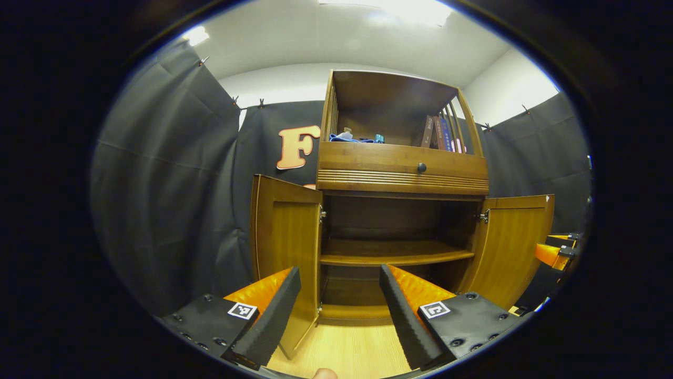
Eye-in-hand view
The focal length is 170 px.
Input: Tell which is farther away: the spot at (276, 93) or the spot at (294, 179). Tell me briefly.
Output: My answer is the spot at (276, 93).
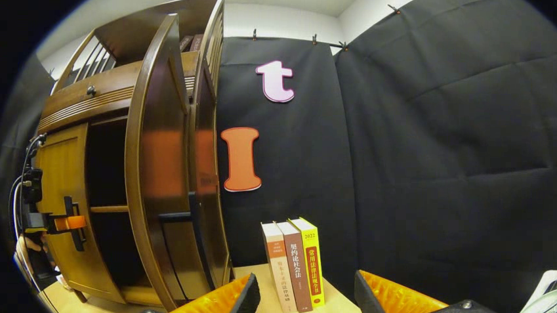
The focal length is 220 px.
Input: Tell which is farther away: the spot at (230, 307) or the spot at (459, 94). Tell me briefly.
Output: My answer is the spot at (459, 94).
